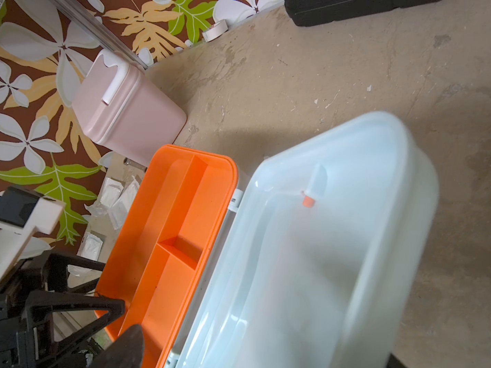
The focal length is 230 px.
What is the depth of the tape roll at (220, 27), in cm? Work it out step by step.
Real size ≈ 6.4 cm
Opposite edges: (204, 39), (226, 23)
Size in the image = sqrt((226 - 204)^2 + (39 - 23)^2) = 27 px
Distance = focal length * real size / size in the image = 230 * 6.4 / 27 = 54.5 cm
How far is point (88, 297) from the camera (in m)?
0.22
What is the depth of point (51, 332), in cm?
20.7
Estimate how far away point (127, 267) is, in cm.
32.6
